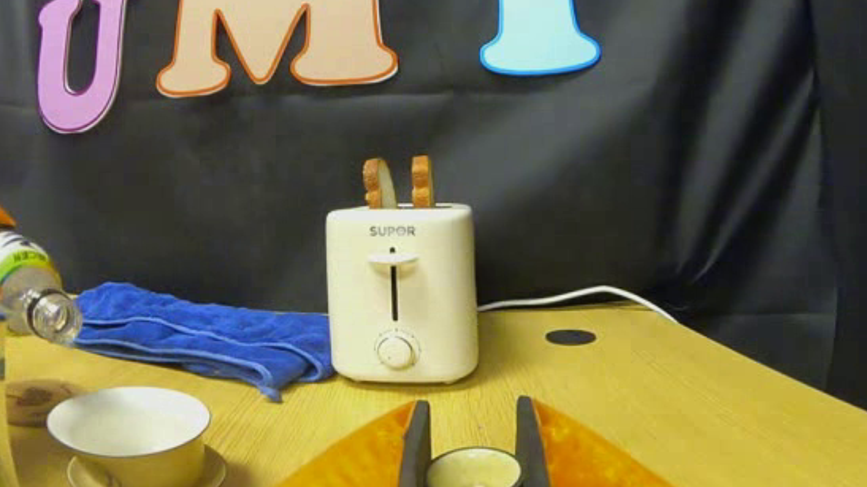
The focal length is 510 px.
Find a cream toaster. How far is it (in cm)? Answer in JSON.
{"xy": [400, 292], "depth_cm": 41.3}
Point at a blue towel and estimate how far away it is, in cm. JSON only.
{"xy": [194, 340], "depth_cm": 41.9}
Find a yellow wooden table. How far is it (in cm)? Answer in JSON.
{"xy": [733, 427], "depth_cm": 28.8}
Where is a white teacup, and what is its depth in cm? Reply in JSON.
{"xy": [130, 435], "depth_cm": 19.4}
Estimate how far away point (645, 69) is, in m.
0.660
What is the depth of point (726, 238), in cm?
65.2
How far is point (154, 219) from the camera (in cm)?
68.5
